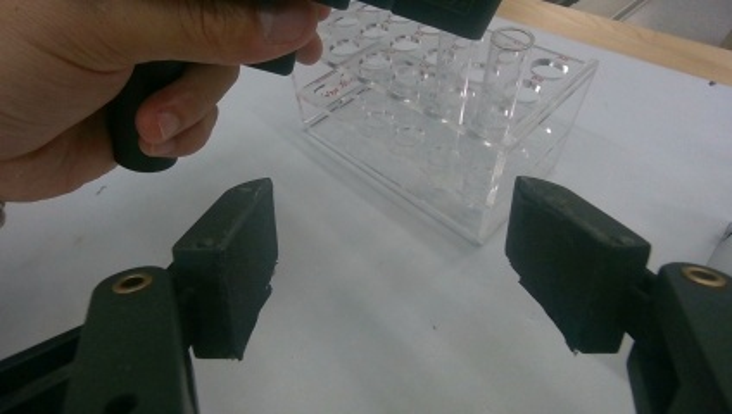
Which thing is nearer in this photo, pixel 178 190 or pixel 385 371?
pixel 385 371

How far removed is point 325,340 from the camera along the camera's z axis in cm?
17.7

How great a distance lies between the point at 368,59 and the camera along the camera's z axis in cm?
20.3

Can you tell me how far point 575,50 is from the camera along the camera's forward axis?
0.32 meters

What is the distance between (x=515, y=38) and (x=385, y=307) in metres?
0.13

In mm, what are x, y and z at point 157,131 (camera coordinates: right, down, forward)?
(-72, -26, 130)

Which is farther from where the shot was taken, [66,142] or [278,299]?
[278,299]

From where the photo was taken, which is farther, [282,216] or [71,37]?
[282,216]

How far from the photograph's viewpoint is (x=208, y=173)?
0.26 meters

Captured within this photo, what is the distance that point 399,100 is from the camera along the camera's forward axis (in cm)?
18.2

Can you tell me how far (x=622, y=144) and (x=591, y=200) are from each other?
59 mm

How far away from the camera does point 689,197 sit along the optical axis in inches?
8.42

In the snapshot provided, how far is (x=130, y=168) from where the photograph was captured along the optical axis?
0.15 metres

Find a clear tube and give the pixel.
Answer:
(499,81)

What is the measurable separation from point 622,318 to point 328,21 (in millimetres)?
223

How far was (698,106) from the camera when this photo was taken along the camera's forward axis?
261 millimetres

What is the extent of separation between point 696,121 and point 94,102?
0.34m

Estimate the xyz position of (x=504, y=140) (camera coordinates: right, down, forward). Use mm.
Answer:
(57, -27, 153)
